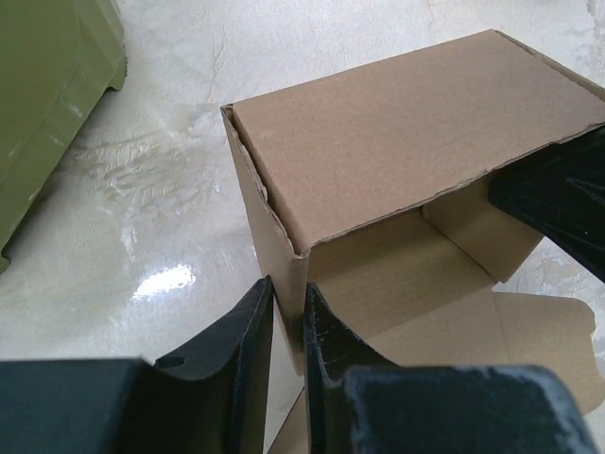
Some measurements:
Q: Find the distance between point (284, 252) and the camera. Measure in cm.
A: 9.8 cm.
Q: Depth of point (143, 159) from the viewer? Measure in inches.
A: 9.7 in.
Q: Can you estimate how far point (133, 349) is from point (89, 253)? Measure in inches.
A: 2.6 in.
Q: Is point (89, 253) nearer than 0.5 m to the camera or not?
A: Yes.
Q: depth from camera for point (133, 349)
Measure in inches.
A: 8.9 in.
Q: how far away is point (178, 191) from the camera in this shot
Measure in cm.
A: 24.6 cm.
